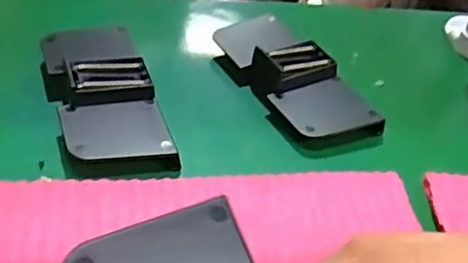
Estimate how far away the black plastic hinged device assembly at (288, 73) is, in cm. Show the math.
Endpoints: (236, 22), (356, 140)
Real span ≈ 13.9 cm
Apparent span = sqrt((356 - 236)^2 + (140 - 22)^2) = 168 px
Focal length ≈ 600 px
Distance = focal length * real span / apparent span = 600 * 13.9 / 168 = 49.6 cm
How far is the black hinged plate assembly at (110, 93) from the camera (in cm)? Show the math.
Endpoints: (84, 29), (124, 175)
Real span ≈ 11.5 cm
Apparent span = sqrt((124 - 84)^2 + (175 - 29)^2) = 151 px
Distance = focal length * real span / apparent span = 600 * 11.5 / 151 = 45.7 cm
